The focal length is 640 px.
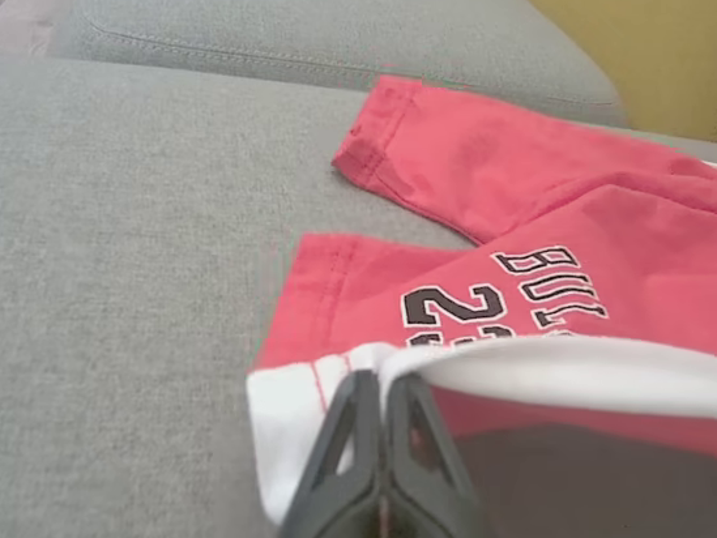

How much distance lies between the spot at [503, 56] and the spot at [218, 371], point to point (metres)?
0.535 meters

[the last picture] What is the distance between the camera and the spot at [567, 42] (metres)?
0.746 meters

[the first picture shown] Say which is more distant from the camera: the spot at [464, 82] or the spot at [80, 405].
the spot at [464, 82]

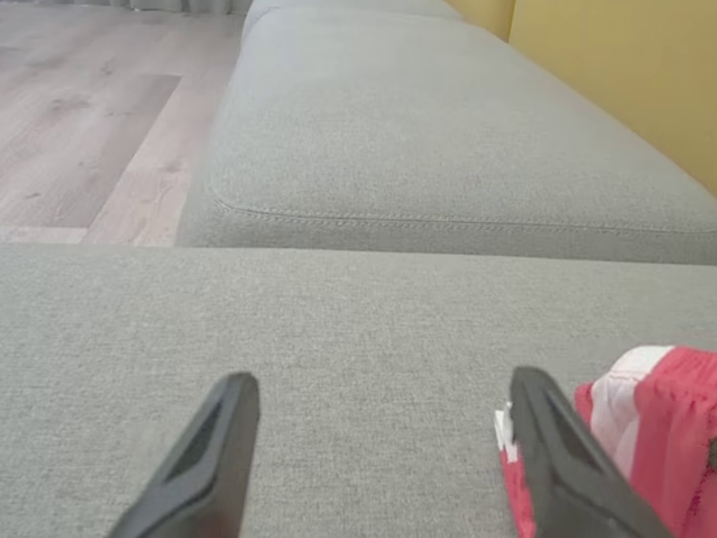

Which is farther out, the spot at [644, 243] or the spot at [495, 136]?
the spot at [495, 136]

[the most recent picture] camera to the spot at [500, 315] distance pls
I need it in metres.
0.350 meters

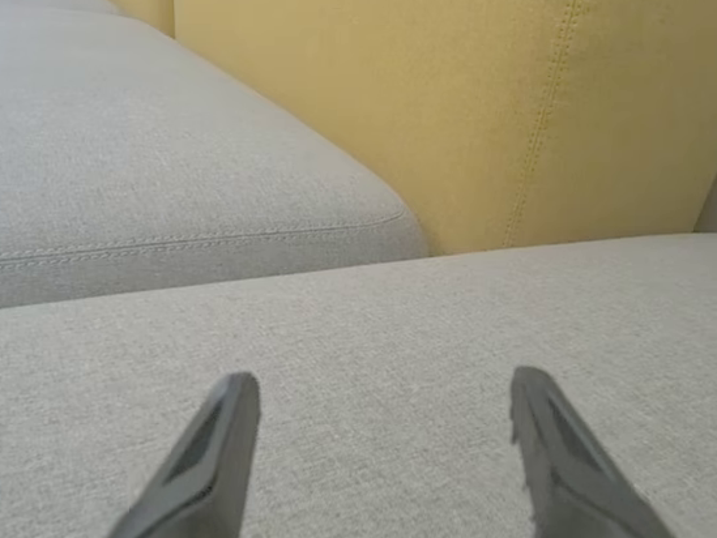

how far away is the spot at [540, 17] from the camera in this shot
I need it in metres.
0.538 meters

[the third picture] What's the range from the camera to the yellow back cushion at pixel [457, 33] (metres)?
0.614 meters

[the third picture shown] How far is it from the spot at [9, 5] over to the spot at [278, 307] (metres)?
1.240 meters

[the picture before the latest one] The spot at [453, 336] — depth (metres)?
0.325 meters

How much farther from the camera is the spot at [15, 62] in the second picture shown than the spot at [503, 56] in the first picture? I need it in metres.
1.704 meters

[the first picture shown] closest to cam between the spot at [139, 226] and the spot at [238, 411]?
the spot at [238, 411]

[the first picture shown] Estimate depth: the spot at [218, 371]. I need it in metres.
0.193 meters

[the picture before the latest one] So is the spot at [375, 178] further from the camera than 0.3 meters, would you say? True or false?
true

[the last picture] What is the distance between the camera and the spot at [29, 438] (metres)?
0.213 meters

